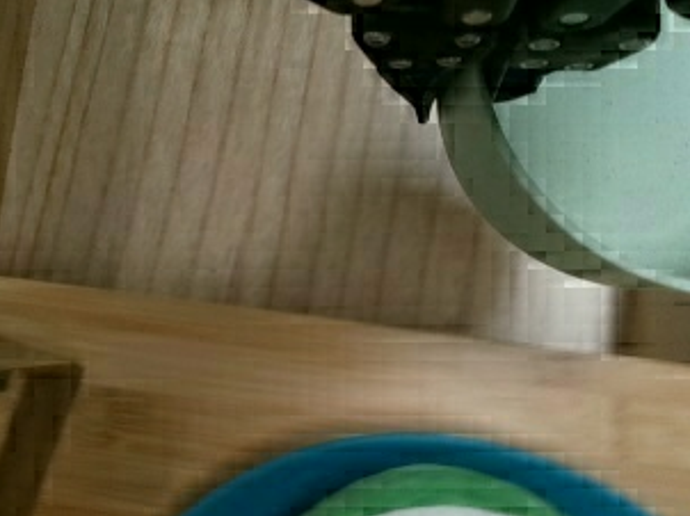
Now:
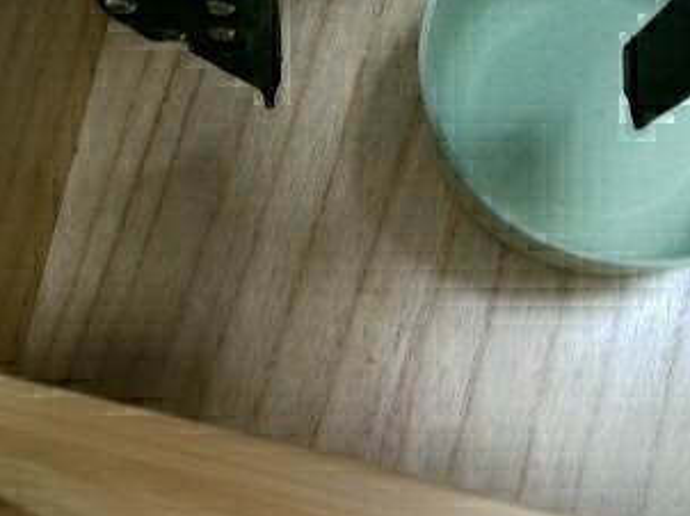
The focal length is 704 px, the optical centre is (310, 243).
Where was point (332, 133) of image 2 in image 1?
[179, 129]
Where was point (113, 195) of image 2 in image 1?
[38, 178]
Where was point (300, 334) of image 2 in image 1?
[167, 257]
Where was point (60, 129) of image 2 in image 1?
out of view
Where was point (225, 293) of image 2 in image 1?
[118, 235]
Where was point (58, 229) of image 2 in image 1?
[4, 203]
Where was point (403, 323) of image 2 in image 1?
[230, 244]
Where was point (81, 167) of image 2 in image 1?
[15, 161]
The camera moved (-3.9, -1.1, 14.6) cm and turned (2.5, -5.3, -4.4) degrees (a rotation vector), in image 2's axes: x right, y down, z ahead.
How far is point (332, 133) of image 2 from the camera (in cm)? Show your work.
Same point in image 1: (179, 129)
Lens distortion: small
With the camera's turn undone = (179, 129) rotated by (-2.5, 5.3, 4.4) degrees = (254, 154)
Disparity in x = 254 - 332 = -78 px
Pixels from centre = 254 - 310 = -56 px
Depth = (focal length · move right - pixels from centre · move ahead) / disparity = (704 · (-3.9) - (-56) · 14.6) / (-78) = (-2745.6 - (-817.6)) / (-78) = -1928 / (-78) = 24.7 cm
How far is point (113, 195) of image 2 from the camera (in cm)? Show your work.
Same point in image 1: (38, 178)
Lens distortion: small
With the camera's turn undone = (38, 178) rotated by (-2.5, 5.3, 4.4) degrees = (116, 193)
Disparity in x = 116 - 113 = 3 px, too small to triangulate
Estimated depth ≈ 25.0 cm
